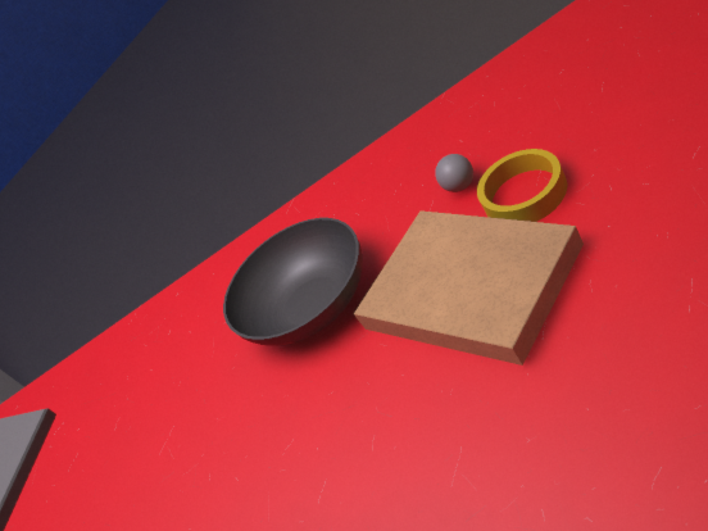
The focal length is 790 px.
Checking the ball seen at (454, 172) against the box seen at (472, 284), the farther from the camera turns out to be the ball.
The estimated distance from the box seen at (472, 284) to the bowl seen at (294, 282) is 0.249m.
The spot at pixel (82, 481) sits 0.870m from the camera.
